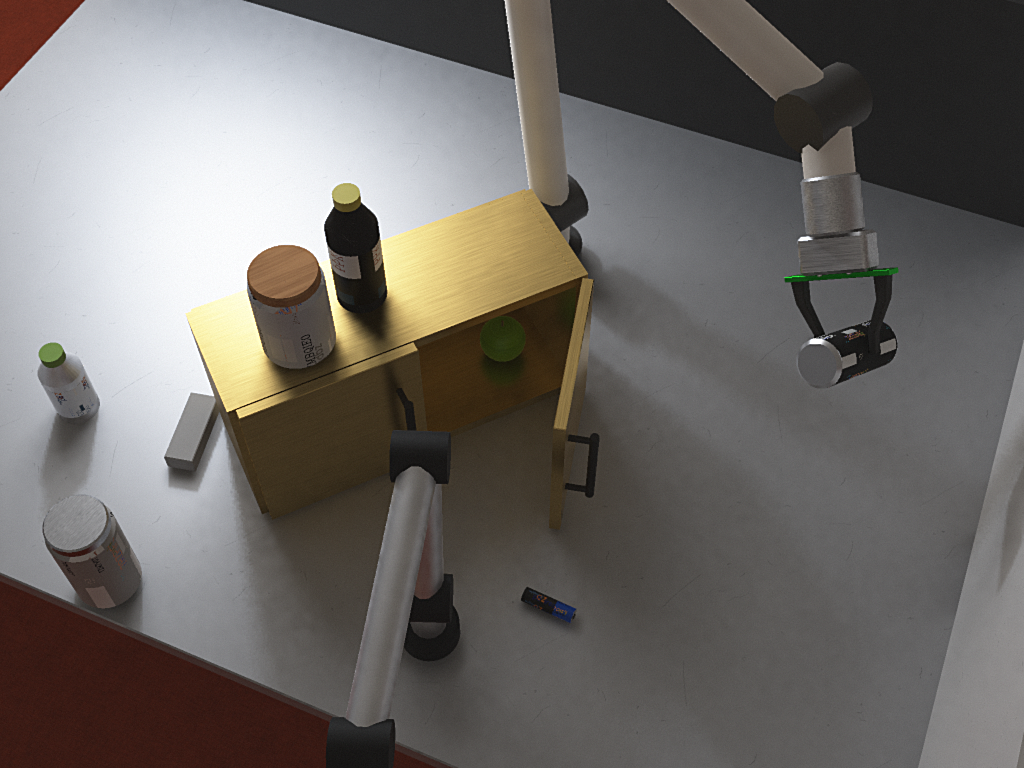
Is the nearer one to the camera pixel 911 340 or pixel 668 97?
pixel 911 340

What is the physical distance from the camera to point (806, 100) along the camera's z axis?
1300mm

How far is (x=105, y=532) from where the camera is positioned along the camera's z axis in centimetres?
141.9

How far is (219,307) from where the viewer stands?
148.4 centimetres

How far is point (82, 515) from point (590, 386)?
2.168ft

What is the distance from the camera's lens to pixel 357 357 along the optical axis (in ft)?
4.733

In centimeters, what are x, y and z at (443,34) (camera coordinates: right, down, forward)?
(-10.8, -55.3, 202.1)

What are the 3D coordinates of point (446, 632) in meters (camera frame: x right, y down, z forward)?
(-0.075, 0.285, 1.467)

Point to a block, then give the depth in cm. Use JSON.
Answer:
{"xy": [192, 432], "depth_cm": 163.3}

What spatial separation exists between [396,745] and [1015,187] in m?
1.145

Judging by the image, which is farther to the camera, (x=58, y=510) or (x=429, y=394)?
(x=429, y=394)

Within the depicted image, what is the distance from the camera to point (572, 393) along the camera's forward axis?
4.642ft

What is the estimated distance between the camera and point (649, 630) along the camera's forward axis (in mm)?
1505

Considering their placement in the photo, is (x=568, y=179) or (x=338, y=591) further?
(x=568, y=179)

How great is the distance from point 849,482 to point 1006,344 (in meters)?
0.326

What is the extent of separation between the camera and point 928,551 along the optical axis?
61.50 inches

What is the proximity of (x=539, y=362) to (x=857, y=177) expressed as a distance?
528 mm

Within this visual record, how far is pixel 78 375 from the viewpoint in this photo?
5.283 ft
